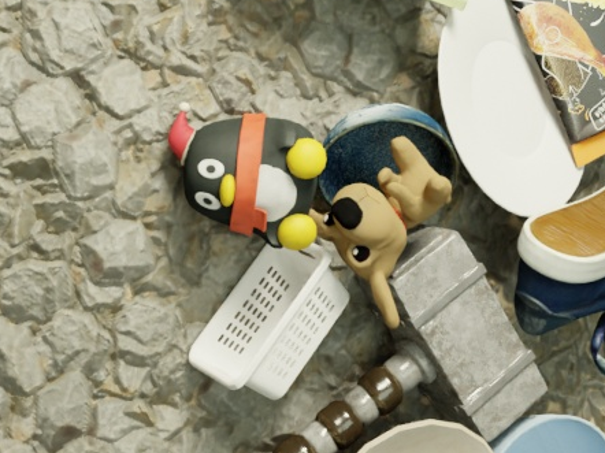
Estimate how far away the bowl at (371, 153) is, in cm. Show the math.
Endpoints: (317, 183), (456, 156)
True size ~ 11.5 cm
Apparent size = sqrt((456 - 317)**2 + (183 - 156)**2) = 142 px
Focal length ~ 1260 px
Depth = focal length * true size / apparent size = 1260 * 11.5 / 142 = 102.0 cm
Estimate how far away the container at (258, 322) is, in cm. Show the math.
Endpoints: (323, 248), (225, 387)
True size ~ 13.4 cm
Apparent size = sqrt((323 - 225)**2 + (387 - 248)**2) = 170 px
Depth = focal length * true size / apparent size = 1260 * 13.4 / 170 = 99.3 cm
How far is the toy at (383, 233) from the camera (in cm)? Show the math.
Endpoints: (352, 271), (451, 181)
True size ~ 10.4 cm
Apparent size = sqrt((451 - 352)**2 + (271 - 181)**2) = 134 px
Depth = focal length * true size / apparent size = 1260 * 10.4 / 134 = 97.8 cm
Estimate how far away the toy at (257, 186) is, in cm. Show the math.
Endpoints: (169, 150), (325, 150)
True size ~ 11.9 cm
Apparent size = 325 - 169 = 156 px
Depth = focal length * true size / apparent size = 1260 * 11.9 / 156 = 96.1 cm
